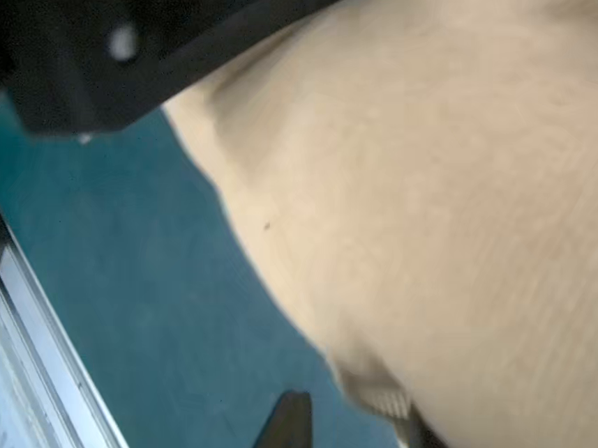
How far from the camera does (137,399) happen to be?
23.8 centimetres

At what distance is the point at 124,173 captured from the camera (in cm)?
22.9

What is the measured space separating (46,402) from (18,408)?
0.030 m

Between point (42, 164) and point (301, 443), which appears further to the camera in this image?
point (42, 164)

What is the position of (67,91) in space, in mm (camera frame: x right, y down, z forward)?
(-48, -26, 99)

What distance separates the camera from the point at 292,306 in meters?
0.121

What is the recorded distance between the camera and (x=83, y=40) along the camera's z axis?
91 mm

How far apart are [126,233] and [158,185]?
32 millimetres

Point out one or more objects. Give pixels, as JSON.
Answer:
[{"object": "pants", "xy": [573, 180]}]

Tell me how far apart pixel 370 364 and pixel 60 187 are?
22.2cm

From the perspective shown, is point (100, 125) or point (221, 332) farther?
point (221, 332)

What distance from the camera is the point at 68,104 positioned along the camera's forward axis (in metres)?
0.101

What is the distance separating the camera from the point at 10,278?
300 mm

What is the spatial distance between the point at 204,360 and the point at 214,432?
27 mm

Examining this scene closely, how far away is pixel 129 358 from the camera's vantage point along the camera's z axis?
23.9cm

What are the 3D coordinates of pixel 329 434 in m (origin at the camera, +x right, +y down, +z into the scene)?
(0.012, 0.067, 0.174)

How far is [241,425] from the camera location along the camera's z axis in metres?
0.200

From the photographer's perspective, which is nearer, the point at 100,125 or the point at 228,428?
the point at 100,125
